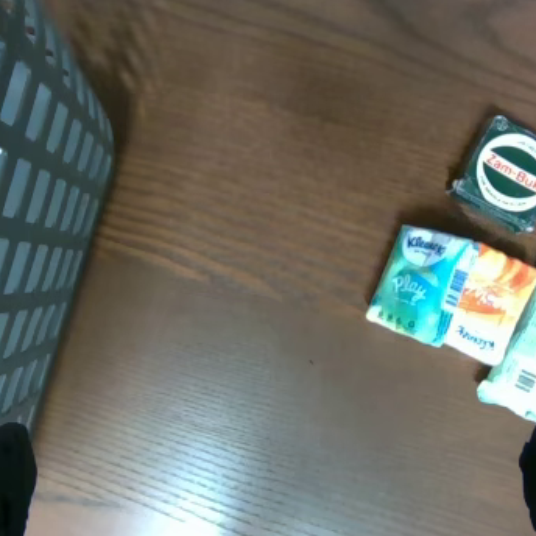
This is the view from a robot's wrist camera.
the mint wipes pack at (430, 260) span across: 5 centimetres
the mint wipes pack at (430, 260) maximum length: 7 centimetres
